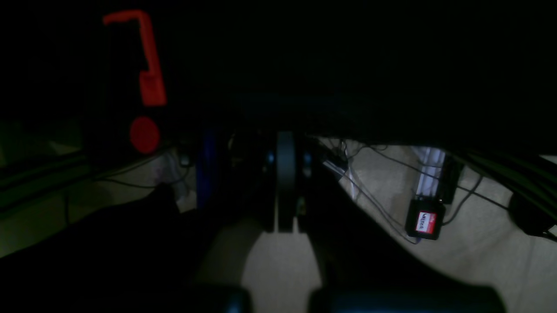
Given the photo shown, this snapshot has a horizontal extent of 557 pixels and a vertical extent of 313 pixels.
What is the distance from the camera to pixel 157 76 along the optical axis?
0.152 meters

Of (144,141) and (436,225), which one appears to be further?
(436,225)

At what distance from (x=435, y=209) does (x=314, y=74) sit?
3.025ft

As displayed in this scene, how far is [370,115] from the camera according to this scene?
0.133 m

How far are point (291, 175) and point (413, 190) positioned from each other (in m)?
0.938

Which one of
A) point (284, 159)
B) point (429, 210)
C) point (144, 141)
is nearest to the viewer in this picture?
point (284, 159)

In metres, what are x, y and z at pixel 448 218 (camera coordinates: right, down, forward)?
(0.639, 0.231, 0.905)

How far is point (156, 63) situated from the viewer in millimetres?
151

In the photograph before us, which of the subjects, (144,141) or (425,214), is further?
(425,214)

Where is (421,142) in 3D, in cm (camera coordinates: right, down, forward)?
(7.8, -0.9, 13.3)

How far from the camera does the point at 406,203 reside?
905 millimetres

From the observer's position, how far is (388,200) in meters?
0.922

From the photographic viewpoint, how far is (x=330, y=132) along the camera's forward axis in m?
0.141

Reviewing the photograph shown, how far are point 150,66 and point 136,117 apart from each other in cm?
3.4

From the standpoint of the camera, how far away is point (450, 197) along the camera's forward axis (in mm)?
852

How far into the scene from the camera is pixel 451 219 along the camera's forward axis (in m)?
0.903

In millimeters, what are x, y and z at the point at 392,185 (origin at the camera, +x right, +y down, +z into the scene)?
(419, 102, 903)

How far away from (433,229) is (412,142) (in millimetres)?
910

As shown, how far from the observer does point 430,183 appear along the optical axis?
85.9cm

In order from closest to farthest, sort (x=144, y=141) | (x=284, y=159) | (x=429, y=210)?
(x=284, y=159), (x=144, y=141), (x=429, y=210)

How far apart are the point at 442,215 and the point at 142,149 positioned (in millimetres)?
987

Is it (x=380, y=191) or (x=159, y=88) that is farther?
(x=380, y=191)

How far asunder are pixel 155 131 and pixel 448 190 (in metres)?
0.983
